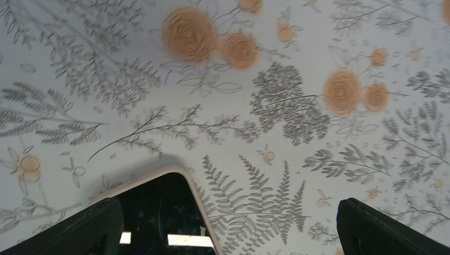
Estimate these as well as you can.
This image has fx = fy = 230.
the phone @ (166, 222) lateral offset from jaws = Left: 4.6 cm
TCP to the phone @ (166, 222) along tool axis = 5.0 cm
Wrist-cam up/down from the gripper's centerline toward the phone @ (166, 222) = Down
